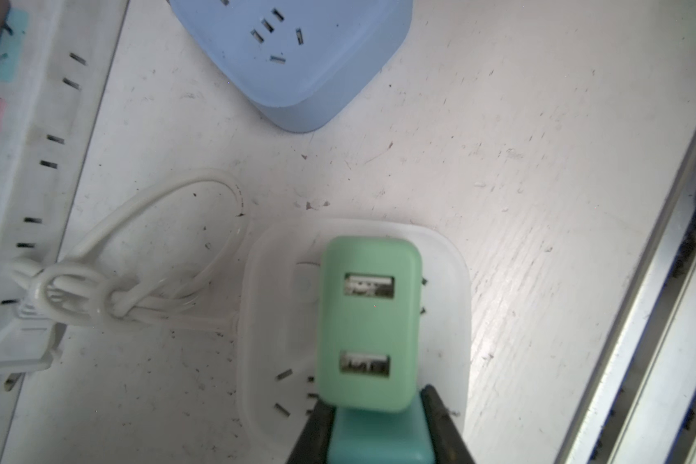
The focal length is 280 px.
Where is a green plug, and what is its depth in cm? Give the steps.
Position in the image: (372, 269)
Edge pixels: (318, 321), (419, 326)
Apparent size = √((419 - 318)² + (326 - 321)²) = 101 px
Real size ≈ 2.6 cm
Distance = focal length · real size / apparent size = 280 · 2.6 / 101 = 7.2 cm
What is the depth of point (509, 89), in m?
0.142
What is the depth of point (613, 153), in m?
0.137
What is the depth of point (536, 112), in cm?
14.1
